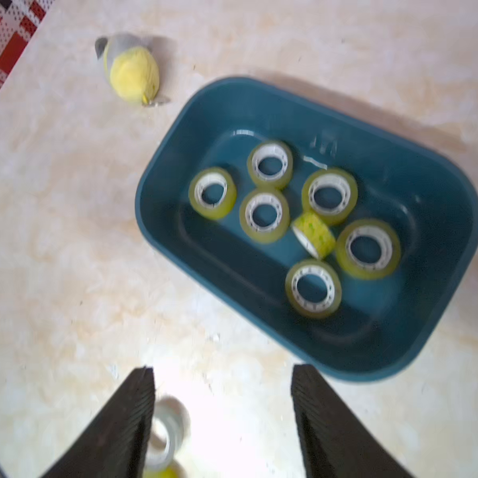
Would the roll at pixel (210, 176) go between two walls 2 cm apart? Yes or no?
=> no
